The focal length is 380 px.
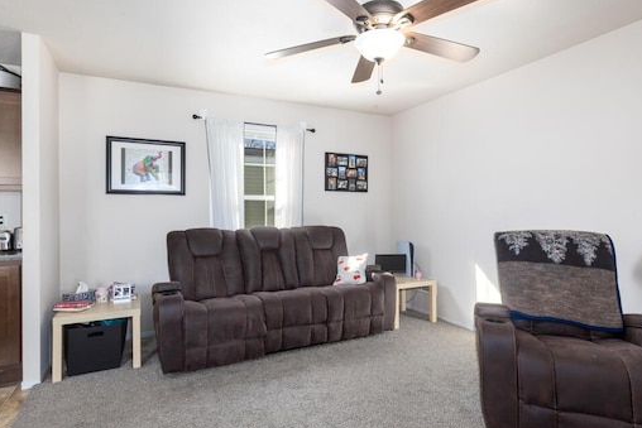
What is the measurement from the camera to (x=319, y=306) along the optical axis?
10.8 ft

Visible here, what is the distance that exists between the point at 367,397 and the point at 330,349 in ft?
2.81

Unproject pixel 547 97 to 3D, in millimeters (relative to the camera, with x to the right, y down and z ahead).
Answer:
(1864, -960, 3105)

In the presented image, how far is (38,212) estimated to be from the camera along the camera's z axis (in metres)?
2.65

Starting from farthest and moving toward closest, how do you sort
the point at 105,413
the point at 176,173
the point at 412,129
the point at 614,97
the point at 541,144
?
1. the point at 412,129
2. the point at 176,173
3. the point at 541,144
4. the point at 614,97
5. the point at 105,413

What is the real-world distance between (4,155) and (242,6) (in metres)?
2.14

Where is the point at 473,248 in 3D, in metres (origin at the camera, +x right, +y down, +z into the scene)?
(1.53, 0.34, 3.82)

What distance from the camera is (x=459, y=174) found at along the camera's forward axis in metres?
3.96

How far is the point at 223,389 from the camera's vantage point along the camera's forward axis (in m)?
2.58

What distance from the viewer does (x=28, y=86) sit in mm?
2611

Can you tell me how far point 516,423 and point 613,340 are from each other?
0.80m

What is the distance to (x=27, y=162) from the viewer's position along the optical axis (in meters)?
2.62

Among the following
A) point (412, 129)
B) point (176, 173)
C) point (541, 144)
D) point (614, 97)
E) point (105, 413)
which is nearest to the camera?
point (105, 413)

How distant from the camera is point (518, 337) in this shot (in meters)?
2.03

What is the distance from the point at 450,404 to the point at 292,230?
7.10 ft

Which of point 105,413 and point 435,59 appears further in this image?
point 435,59

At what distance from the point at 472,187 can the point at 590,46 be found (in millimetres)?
1495

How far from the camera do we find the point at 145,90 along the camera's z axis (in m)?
3.70

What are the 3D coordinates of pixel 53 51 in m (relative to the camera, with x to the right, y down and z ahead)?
(-2.09, -1.28, 2.91)

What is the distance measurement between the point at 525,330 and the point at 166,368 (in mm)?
2468

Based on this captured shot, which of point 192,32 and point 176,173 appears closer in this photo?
point 192,32

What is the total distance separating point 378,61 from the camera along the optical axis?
6.55ft

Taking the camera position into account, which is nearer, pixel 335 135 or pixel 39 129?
pixel 39 129
